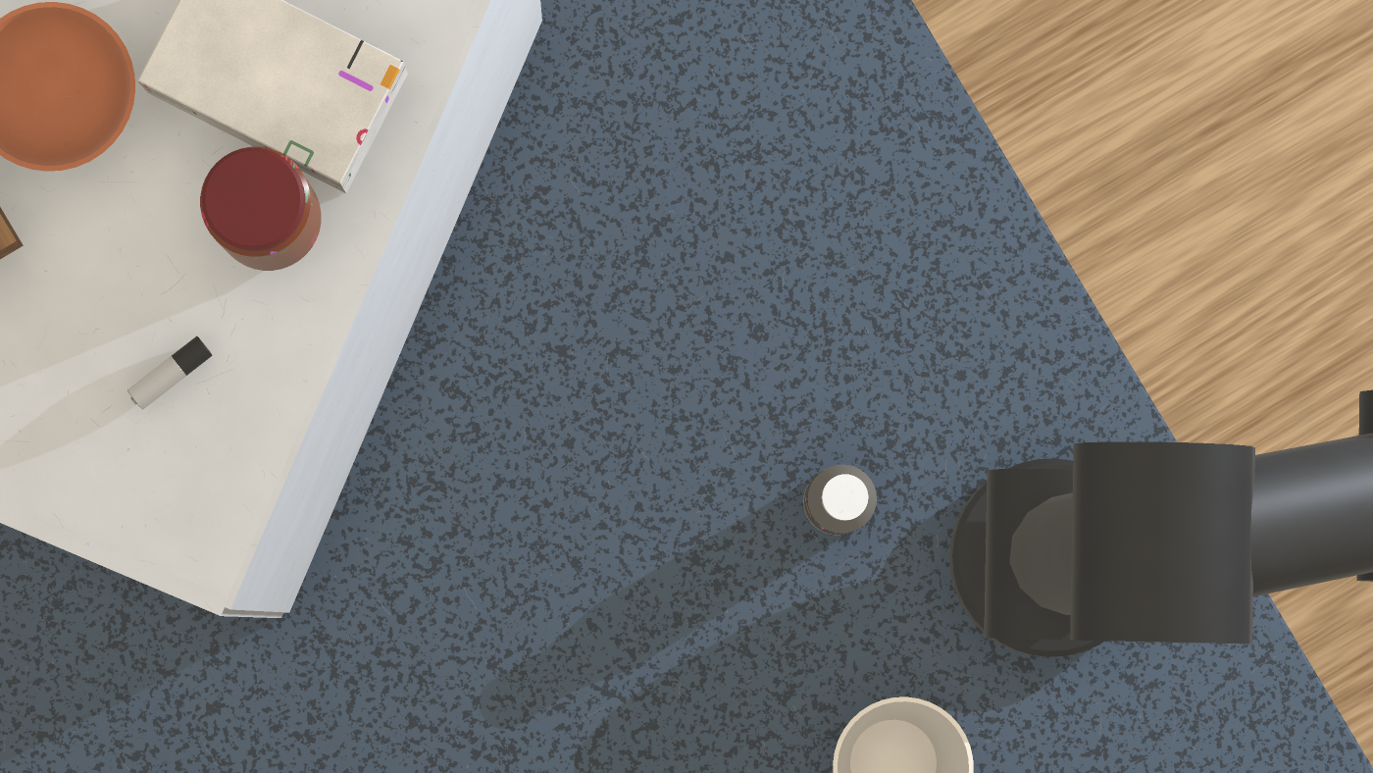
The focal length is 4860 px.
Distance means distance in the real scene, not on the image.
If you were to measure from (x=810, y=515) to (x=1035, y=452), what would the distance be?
169mm

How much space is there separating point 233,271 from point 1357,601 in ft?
4.769

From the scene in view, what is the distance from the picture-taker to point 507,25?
9.776 ft

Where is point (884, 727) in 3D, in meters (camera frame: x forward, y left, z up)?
(3.271, -0.133, -0.230)

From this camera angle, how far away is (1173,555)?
104.80 inches

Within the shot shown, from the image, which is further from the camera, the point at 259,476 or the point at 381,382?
the point at 381,382

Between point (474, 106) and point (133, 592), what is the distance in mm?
483

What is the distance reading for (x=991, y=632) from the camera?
124.01 inches

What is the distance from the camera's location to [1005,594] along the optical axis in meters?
3.138

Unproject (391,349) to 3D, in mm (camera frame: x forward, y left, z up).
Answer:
(3180, 193, 24)

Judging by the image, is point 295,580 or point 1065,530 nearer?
point 1065,530

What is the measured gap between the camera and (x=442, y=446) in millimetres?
3279

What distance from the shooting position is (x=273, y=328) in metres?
2.750

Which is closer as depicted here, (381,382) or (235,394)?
(235,394)

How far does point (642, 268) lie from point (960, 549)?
0.943 ft

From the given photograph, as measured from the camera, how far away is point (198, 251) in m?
2.751

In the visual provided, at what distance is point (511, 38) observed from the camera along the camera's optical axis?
3067 mm

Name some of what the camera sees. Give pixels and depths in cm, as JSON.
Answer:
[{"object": "jar", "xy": [260, 208], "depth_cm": 262.3}, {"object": "battery", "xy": [169, 373], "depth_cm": 273.3}]
